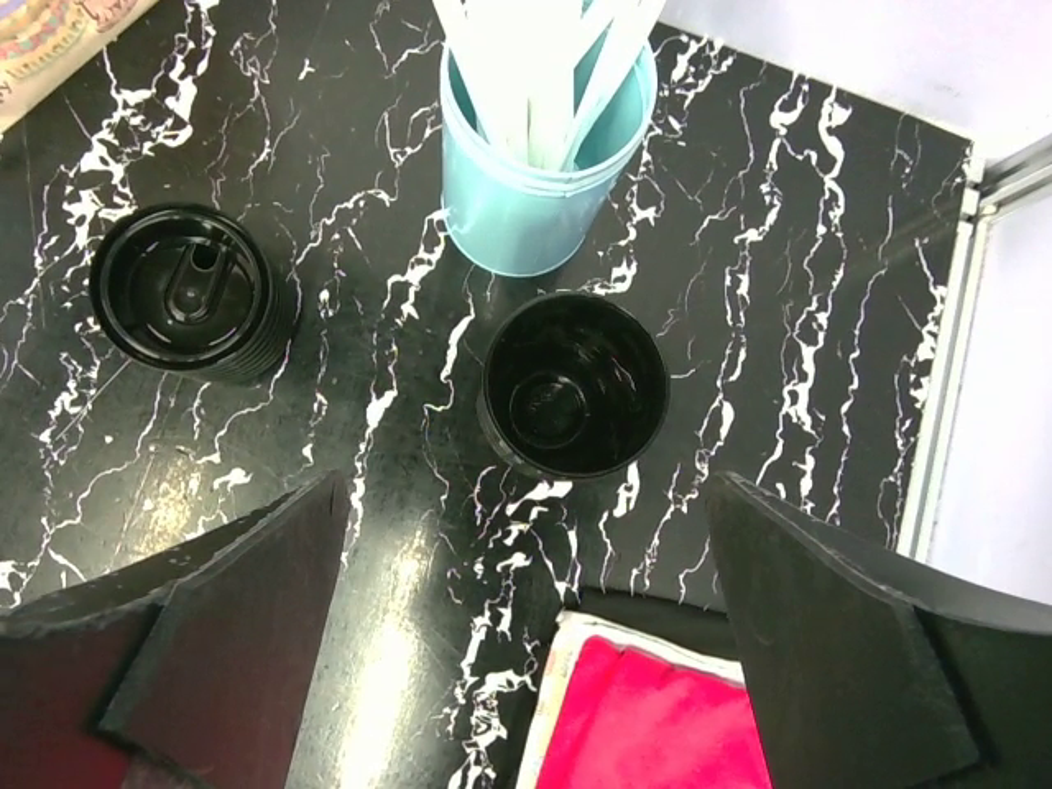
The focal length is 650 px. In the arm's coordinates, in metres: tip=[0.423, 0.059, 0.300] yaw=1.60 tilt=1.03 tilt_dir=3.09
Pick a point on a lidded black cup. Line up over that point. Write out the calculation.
Lidded black cup: at (191, 293)
Going straight down, the gripper lands at: (472, 498)
Offset right in the image ≈ -0.159 m
Offset up in the image ≈ 0.111 m
Image right, in the arm's axes = (cos(yaw), sin(yaw)) = (cos(1.60), sin(1.60)) = (-0.029, 1.000)
Image up, in the arm's axes = (-sin(yaw), cos(yaw)) = (-1.000, -0.029)
Move = offset right × image right + offset up × image up = -0.159 × (-0.029, 1.000) + 0.111 × (-1.000, -0.029) = (-0.106, -0.162) m
Goal = tip + move = (0.423, 0.059) + (-0.106, -0.162) = (0.317, -0.103) m
Length of the move = √((-0.106)² + (-0.162)²) = 0.194 m
Already lined up (within 0.02 m)? 0.194 ≥ 0.02, so no
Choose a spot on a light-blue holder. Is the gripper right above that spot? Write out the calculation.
Light-blue holder: at (523, 226)
Going straight down, the gripper lands at: (472, 498)
Offset right in the image ≈ 0.022 m
Offset up in the image ≈ 0.149 m
Image right, in the arm's axes = (cos(yaw), sin(yaw)) = (cos(1.60), sin(1.60)) = (-0.029, 1.000)
Image up, in the arm's axes = (-sin(yaw), cos(yaw)) = (-1.000, -0.029)
Move = offset right × image right + offset up × image up = 0.022 × (-0.029, 1.000) + 0.149 × (-1.000, -0.029) = (-0.150, 0.018) m
Goal = tip + move = (0.423, 0.059) + (-0.150, 0.018) = (0.273, 0.077) m
Length of the move = √((-0.150)² + 0.018²) = 0.151 m
Lined up (within 0.02 m)? 0.151 ≥ 0.02, so no
